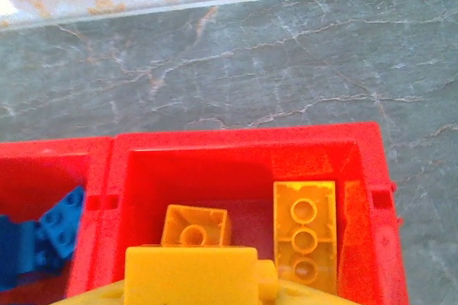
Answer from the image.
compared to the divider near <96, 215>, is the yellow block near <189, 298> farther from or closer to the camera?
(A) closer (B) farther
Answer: (A) closer
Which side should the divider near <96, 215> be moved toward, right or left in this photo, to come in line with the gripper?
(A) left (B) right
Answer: (B) right
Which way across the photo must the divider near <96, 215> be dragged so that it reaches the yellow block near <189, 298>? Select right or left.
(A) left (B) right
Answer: (B) right
